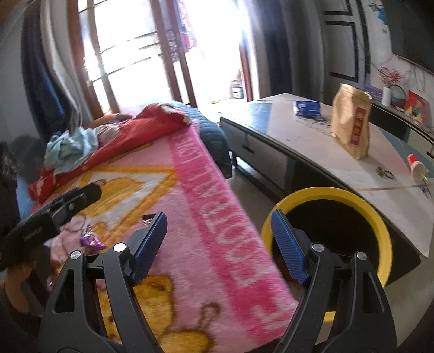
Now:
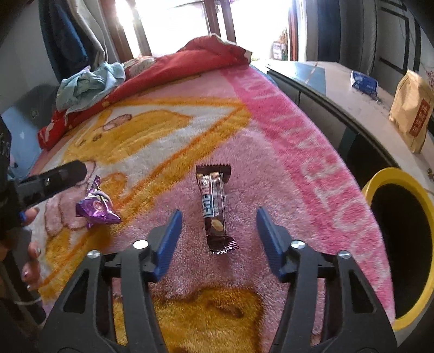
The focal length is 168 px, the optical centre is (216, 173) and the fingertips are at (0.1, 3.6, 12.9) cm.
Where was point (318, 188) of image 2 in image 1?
[210, 220]
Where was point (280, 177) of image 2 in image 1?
[186, 217]
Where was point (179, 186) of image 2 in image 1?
[135, 227]
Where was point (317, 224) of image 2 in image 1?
[204, 241]
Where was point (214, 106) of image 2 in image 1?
[157, 172]
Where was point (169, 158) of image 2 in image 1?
[129, 211]
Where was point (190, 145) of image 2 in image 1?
[141, 203]
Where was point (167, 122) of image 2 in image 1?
[128, 187]
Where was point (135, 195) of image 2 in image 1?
[112, 234]
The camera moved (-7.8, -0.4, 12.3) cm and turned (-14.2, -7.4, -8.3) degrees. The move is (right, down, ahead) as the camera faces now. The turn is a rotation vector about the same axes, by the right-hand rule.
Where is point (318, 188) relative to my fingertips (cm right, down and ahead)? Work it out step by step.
In image 1: (210, 220)
Lens distortion: too large to triangulate
Depth by eye ≈ 13.2 cm
Right of the camera ≈ 9.3 cm
Down from the camera ≈ 1.4 cm
Offset = (right, down, depth) − fingertips = (9.3, 1.4, 13.2) − (0.1, 3.6, 12.9) = (9.2, -2.2, 0.3) cm
Between the fingers? no
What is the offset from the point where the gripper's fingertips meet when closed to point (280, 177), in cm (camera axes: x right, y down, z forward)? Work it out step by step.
In image 1: (186, 217)
Lens distortion: too large to triangulate
Depth by eye ≈ 14.7 cm
Right of the camera ≈ 5.9 cm
Down from the camera ≈ 0.4 cm
Offset = (right, down, depth) − fingertips = (5.9, 0.4, 14.7) − (0.1, 3.6, 12.9) = (5.8, -3.2, 1.8) cm
Between the fingers? no
